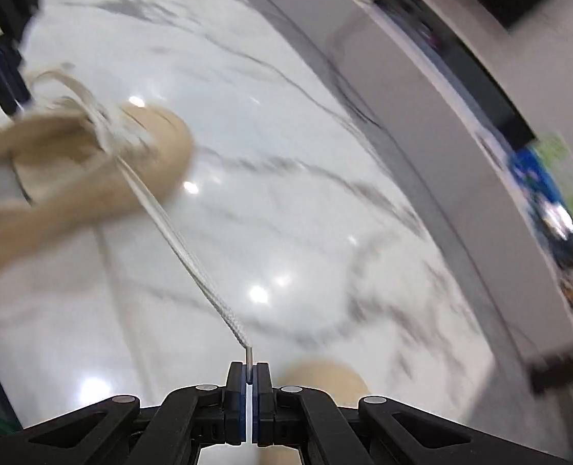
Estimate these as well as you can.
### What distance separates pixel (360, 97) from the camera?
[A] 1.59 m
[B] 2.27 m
A

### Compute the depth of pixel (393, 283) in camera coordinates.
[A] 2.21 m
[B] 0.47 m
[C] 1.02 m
B

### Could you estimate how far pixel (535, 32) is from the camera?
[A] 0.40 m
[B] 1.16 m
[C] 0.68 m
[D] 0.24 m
B

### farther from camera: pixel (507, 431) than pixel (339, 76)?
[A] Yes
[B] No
B

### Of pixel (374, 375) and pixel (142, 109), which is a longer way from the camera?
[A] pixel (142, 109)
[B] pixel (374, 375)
B

